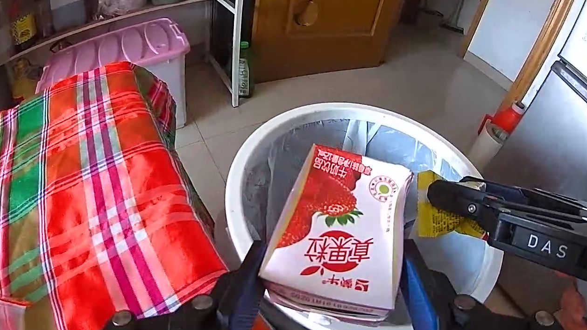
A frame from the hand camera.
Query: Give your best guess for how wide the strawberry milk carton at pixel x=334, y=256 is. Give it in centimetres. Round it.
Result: It measures about 5 cm.
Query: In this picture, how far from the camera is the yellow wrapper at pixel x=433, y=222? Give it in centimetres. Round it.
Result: I'd estimate 18 cm.
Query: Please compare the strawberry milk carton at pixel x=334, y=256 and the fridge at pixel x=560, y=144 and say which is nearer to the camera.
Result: The strawberry milk carton, it seems.
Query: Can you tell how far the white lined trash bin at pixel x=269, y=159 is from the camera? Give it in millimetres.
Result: Estimated at 266 mm.
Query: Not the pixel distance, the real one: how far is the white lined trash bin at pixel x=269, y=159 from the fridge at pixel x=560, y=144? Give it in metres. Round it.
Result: Close to 0.61 m.
